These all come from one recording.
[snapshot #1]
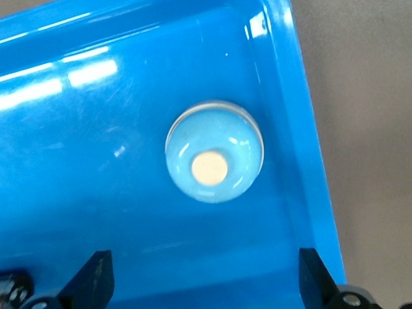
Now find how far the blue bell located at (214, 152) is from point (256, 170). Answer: 3.2cm
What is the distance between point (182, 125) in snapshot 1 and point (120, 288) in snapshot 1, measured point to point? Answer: 15.7cm
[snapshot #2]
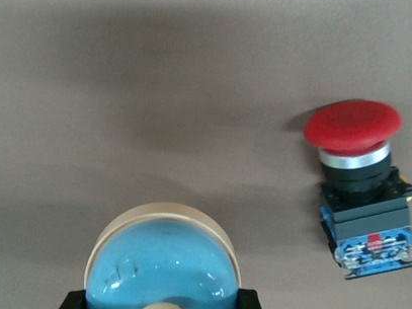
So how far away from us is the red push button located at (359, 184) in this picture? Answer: 16.8cm
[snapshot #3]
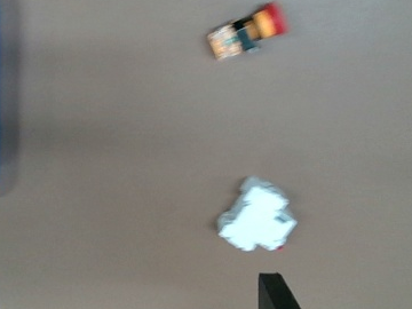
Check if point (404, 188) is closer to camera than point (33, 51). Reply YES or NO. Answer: NO
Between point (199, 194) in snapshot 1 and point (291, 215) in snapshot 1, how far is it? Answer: 7.3cm
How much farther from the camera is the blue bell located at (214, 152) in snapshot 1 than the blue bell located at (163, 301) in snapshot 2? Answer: 4.3cm
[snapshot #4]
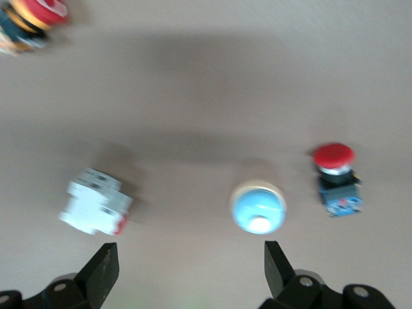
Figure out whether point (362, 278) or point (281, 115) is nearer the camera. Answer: Point (281, 115)
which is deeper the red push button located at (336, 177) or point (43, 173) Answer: Point (43, 173)
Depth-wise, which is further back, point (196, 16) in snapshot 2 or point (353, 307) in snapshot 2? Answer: Point (353, 307) in snapshot 2
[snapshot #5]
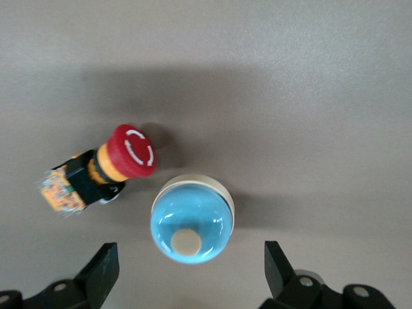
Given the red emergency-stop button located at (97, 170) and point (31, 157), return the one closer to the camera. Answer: The red emergency-stop button located at (97, 170)
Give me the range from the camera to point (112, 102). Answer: 17.7cm
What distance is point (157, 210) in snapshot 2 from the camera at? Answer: 15.5cm
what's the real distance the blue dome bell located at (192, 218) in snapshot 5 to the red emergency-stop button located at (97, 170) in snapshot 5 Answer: 7.0cm
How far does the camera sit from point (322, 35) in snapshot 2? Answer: 17.0cm
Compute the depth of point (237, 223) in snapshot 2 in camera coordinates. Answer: 20.7cm
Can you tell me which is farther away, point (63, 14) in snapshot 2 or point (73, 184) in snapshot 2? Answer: Point (73, 184) in snapshot 2
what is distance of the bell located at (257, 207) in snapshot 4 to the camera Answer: 27.9cm
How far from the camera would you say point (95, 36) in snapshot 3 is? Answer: 48.6cm
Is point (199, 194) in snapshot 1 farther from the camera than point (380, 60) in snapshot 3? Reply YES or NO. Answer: NO
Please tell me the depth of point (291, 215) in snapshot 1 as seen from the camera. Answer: 22.0cm
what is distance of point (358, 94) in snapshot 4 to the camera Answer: 24.0cm
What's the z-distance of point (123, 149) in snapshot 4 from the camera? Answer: 30.4cm
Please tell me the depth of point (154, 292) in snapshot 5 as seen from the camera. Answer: 22.8cm
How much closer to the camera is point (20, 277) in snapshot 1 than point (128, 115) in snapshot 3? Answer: 25.8cm
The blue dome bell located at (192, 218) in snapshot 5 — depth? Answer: 15.8cm
